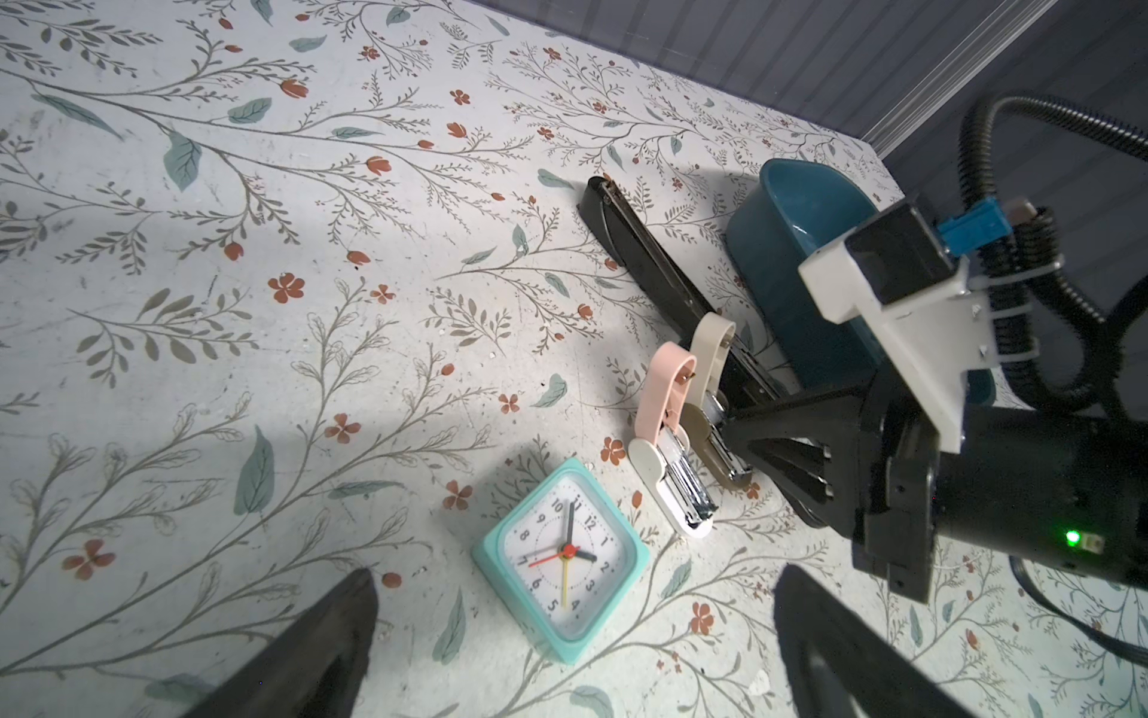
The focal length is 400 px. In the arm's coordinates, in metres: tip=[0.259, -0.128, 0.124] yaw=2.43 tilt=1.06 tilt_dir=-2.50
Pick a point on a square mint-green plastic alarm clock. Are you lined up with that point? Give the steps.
Square mint-green plastic alarm clock: pixel (561, 559)
Where the gripper would land if it went straight down: (481, 608)
Offset right in the picture ≈ 0.030 m
Offset up in the picture ≈ 0.017 m
Picture right, in the arm's axes = (cos(yaw), sin(yaw)) = (cos(2.43), sin(2.43)) = (-0.757, 0.653)
Picture up, in the arm's axes = (-sin(yaw), cos(yaw)) = (-0.653, -0.757)
Move = offset right × picture right + offset up × picture up = 0.030 × (-0.757, 0.653) + 0.017 × (-0.653, -0.757) = (-0.034, 0.007) m
Goal = tip + move = (0.259, -0.128) + (-0.034, 0.007) = (0.225, -0.121) m
Length of the move = √((-0.034)² + 0.007²) = 0.035 m
Lined up (within 0.02 m)? 0.035 ≥ 0.02, so no
